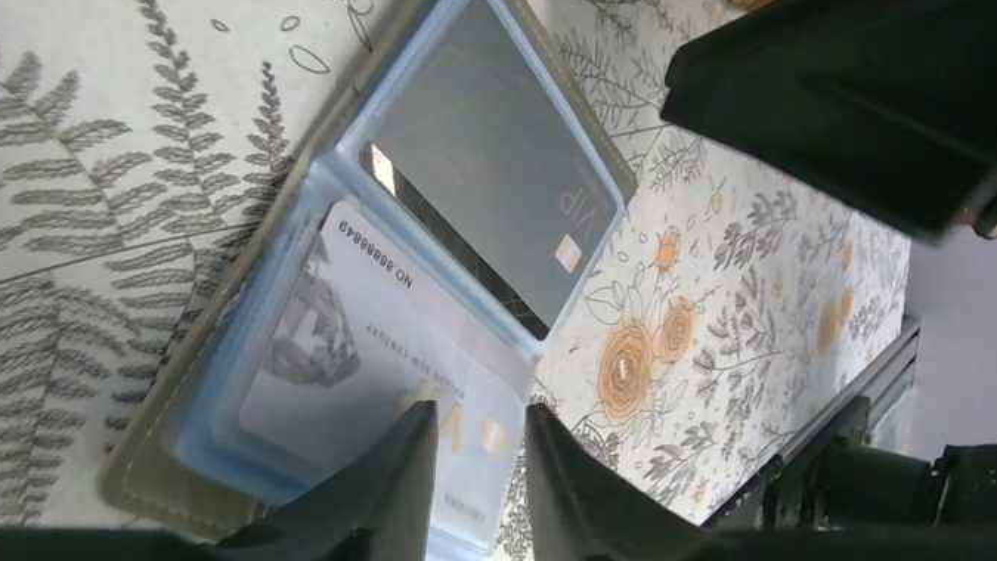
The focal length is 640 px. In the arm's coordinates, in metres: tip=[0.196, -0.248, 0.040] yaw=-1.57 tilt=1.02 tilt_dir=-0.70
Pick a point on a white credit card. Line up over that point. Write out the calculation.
White credit card: at (380, 347)
Spot straight below the gripper: (392, 387)
Error right in the image: about -0.016 m
Error up in the image: about 0.015 m
Image right, in the arm's axes = (cos(yaw), sin(yaw)) = (cos(-1.57), sin(-1.57)) = (0.001, -1.000)
Image up, in the arm's axes = (-sin(yaw), cos(yaw)) = (1.000, 0.001)
Move = error right * image right + error up * image up = -0.016 * (0.001, -1.000) + 0.015 * (1.000, 0.001) = (0.015, 0.016) m
Target = tip + move = (0.196, -0.248) + (0.015, 0.016) = (0.211, -0.232) m
Length of the move = sqrt(0.015^2 + 0.016^2) = 0.022 m
Already lined up (within 0.02 m)? 0.022 >= 0.02, so no
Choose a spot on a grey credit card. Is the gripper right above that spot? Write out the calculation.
Grey credit card: at (476, 157)
Spot straight below the gripper: (392, 387)
Error right in the image: about 0.018 m
Error up in the image: about 0.061 m
Image right, in the arm's axes = (cos(yaw), sin(yaw)) = (cos(-1.57), sin(-1.57)) = (0.001, -1.000)
Image up, in the arm's axes = (-sin(yaw), cos(yaw)) = (1.000, 0.001)
Move = error right * image right + error up * image up = 0.018 * (0.001, -1.000) + 0.061 * (1.000, 0.001) = (0.061, -0.018) m
Target = tip + move = (0.196, -0.248) + (0.061, -0.018) = (0.257, -0.266) m
Length of the move = sqrt(0.061^2 + (-0.018)^2) = 0.064 m
Lined up (within 0.02 m)? 0.064 >= 0.02, so no
